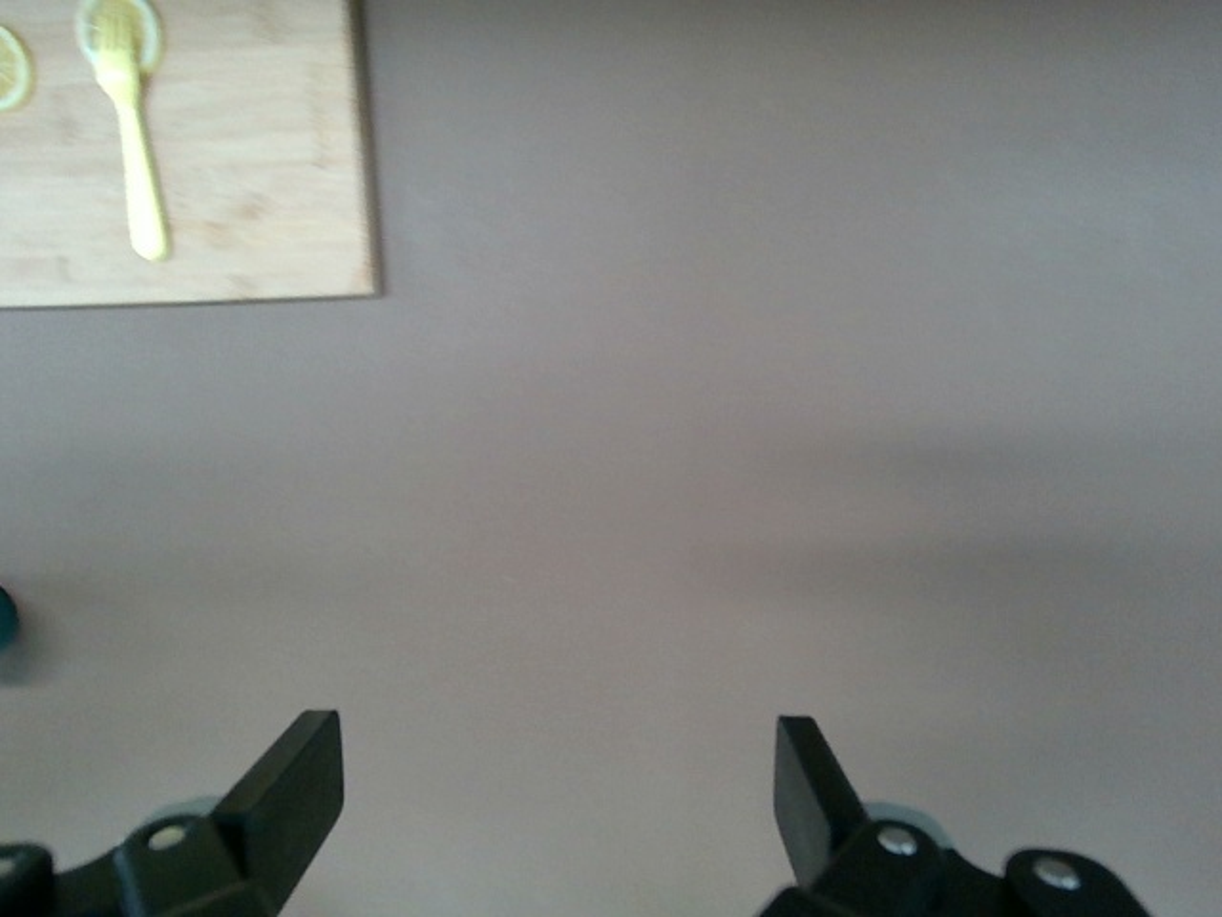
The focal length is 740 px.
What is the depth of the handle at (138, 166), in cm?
50.8
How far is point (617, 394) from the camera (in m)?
0.54
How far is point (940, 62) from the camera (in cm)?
48.3
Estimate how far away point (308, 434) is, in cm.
57.0
